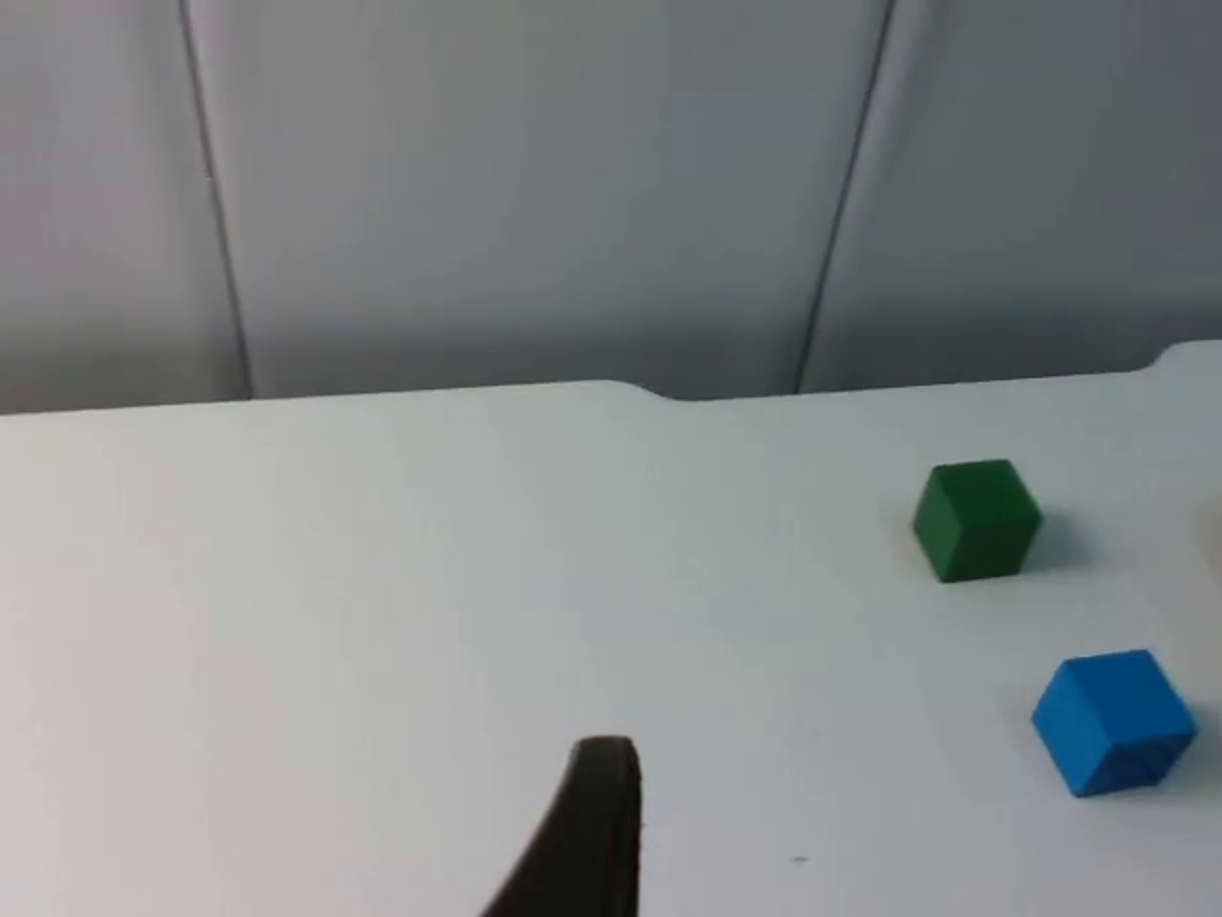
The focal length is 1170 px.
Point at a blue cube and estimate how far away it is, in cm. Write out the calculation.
Position in the image: (1112, 719)
Edge pixels: (1078, 657), (1149, 786)
Size in pixels = √((1149 − 1078)² + (786 − 657)²) = 147 px
Real size ≈ 7.4 cm
Depth = focal length × real size / size in pixels = 1170 × 7.4 / 147 = 58.9 cm
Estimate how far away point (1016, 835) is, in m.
0.58
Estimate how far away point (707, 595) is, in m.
0.68
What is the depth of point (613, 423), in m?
0.79
